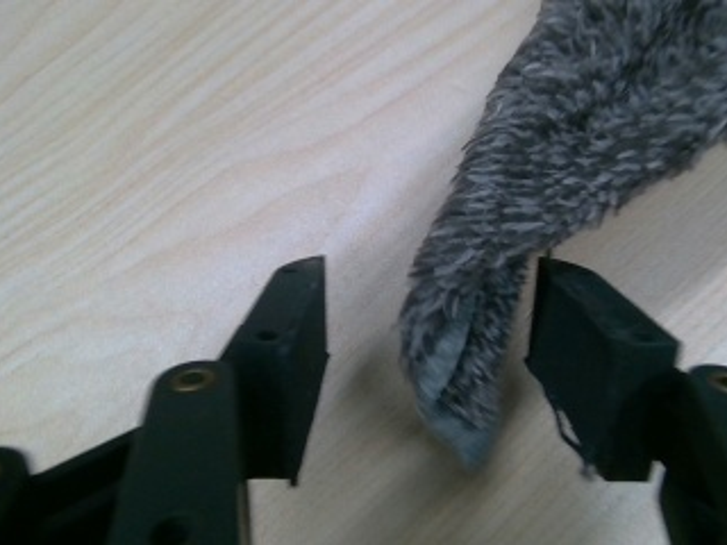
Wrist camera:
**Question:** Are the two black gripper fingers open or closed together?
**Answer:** The gripper fingers are open, with a gap between them.

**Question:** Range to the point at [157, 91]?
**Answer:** The depth of the point at [157, 91] is 16.0 cm.

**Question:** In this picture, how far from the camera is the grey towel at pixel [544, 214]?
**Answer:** The grey towel at pixel [544, 214] lies at roughly 8.7 cm from the camera.

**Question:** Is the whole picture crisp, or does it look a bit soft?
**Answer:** The picture looks a bit soft, with the black parts near the bottom noticeably blurry.

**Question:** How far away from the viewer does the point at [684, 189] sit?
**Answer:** The distance between the lens and the point at [684, 189] is 12.5 cm.

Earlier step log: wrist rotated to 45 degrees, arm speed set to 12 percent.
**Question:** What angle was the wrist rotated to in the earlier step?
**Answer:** The wrist was rotated to 45 degrees.

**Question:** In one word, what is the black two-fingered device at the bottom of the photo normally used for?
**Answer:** Gripping

